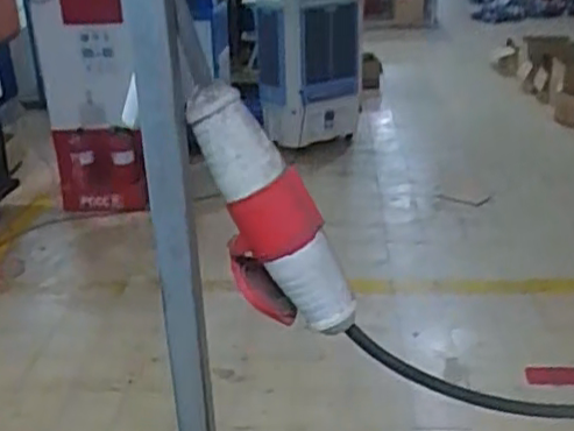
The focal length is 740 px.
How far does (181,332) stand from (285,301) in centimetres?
10.6

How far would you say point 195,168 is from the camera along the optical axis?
658 mm

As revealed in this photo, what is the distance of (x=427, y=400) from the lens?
103.31 inches

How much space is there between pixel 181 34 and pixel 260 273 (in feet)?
0.708

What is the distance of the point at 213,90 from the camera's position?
61.7cm

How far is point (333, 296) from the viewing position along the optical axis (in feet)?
2.071

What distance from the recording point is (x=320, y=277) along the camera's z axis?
62.3 cm

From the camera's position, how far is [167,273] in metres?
0.672

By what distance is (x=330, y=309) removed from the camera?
2.082ft

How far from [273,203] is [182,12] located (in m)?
0.168

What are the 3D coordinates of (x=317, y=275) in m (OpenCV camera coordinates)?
(0.025, 0.050, 0.622)

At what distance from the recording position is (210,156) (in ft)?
1.947

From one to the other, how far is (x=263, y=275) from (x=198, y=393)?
14.2 cm

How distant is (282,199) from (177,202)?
9.0 centimetres

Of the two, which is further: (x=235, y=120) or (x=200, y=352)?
(x=200, y=352)

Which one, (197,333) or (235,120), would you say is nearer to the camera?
(235,120)

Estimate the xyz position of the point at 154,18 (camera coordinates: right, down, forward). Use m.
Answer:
(-0.106, -0.157, 0.594)

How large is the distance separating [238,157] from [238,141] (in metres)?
0.043

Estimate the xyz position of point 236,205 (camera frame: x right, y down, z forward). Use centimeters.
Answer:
(-4.2, -0.8, 62.5)

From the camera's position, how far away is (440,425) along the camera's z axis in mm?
2551
